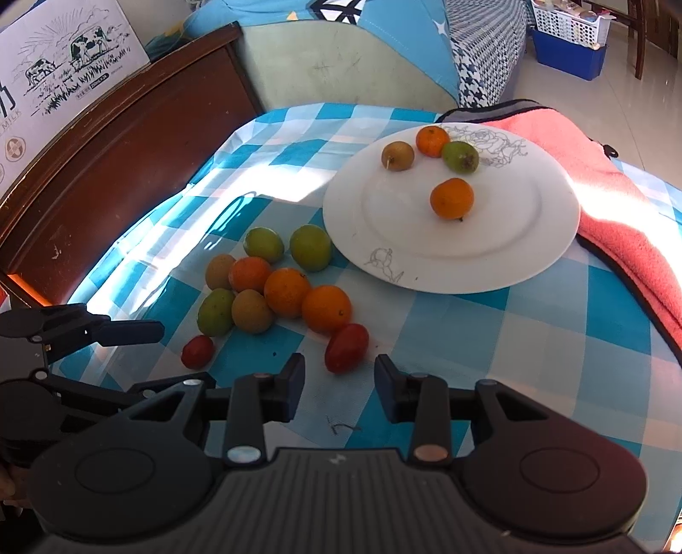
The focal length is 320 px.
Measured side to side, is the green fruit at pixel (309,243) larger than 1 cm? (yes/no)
yes

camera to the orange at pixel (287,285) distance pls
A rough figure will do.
Looks like 19 cm.

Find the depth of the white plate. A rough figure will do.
It's about 19 cm away.

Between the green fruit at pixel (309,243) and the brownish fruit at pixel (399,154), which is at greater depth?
The brownish fruit.

